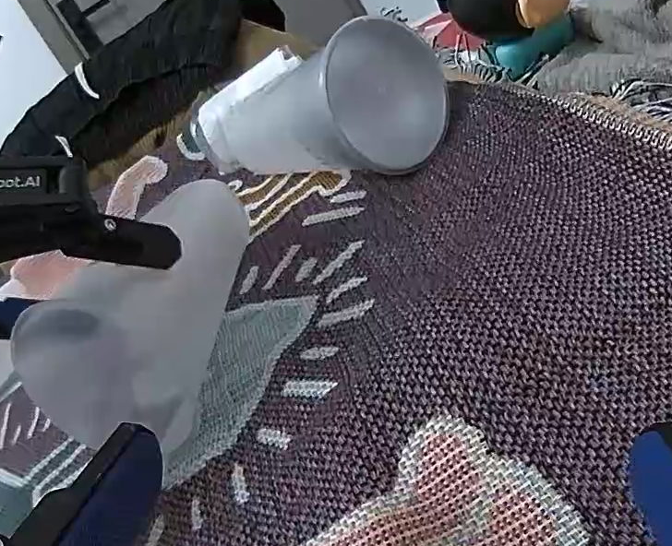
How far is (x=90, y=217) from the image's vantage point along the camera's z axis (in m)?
0.178

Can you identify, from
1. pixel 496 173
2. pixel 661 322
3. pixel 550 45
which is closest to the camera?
pixel 661 322

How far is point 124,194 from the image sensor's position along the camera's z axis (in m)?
0.522

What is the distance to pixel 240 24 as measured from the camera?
62.9 cm

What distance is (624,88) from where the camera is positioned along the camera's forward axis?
0.719ft

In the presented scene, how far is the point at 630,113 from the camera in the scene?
204mm

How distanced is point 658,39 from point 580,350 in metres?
0.168

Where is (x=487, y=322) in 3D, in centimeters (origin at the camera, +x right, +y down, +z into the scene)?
(5.1, 1.7, 18.5)

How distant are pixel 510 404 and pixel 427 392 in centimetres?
2.9

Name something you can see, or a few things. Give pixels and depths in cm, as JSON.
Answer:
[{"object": "woven cloth", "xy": [662, 278], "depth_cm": 15.8}]

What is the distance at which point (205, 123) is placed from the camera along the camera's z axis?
424 mm

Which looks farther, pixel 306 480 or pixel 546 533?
pixel 306 480

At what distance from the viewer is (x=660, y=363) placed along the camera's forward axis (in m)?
0.141

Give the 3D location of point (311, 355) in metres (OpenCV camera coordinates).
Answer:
(-0.010, 0.034, 0.231)

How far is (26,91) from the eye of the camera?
1512mm

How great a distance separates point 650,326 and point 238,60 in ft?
1.940

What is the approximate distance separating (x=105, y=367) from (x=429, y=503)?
13.8 centimetres

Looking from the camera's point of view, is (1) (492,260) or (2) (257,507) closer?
(2) (257,507)
